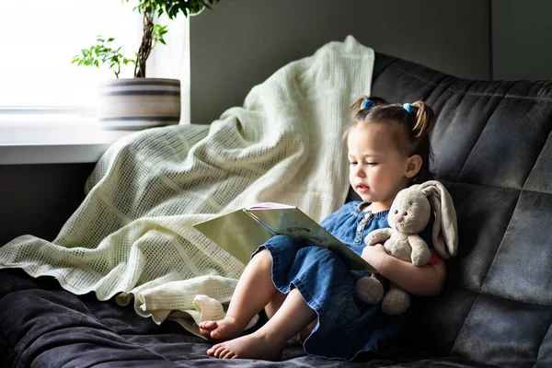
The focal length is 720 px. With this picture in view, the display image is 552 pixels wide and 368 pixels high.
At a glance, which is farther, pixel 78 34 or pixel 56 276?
pixel 78 34

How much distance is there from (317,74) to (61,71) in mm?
841

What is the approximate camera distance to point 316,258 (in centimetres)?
133

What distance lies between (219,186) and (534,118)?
79 cm

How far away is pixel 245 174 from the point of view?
1.86m

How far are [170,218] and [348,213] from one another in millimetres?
426

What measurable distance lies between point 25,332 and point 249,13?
1224mm

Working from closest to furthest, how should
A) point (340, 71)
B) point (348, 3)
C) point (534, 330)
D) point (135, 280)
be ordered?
point (534, 330) < point (135, 280) < point (340, 71) < point (348, 3)

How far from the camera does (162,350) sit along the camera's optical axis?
131 cm

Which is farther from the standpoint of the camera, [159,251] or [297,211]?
[159,251]

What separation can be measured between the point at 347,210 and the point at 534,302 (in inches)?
19.4

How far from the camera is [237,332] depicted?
1.38 metres

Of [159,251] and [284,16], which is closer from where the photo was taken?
[159,251]

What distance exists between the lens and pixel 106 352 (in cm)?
119

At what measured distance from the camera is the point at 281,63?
7.35 ft

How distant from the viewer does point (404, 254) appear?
4.44 ft

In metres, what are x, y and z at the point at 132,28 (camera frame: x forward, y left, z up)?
(2.32, 0.47, 0.50)

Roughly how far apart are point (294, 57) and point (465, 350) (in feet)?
4.04

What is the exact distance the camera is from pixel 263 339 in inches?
49.9

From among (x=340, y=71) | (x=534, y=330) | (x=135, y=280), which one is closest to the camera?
(x=534, y=330)

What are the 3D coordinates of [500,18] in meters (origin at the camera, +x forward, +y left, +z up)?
(2.45, -0.76, 0.56)

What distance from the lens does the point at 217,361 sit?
1226 mm

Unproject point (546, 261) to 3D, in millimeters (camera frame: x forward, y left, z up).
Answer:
(1232, -463, -133)
